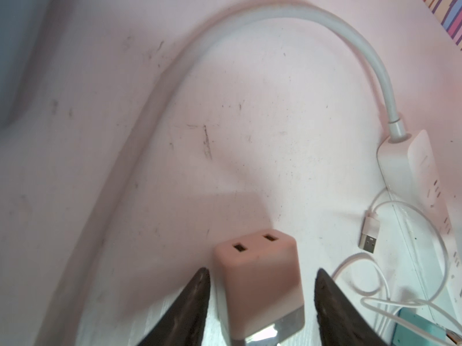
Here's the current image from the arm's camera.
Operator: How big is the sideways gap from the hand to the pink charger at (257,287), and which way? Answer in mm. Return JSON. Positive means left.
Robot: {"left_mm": 1}
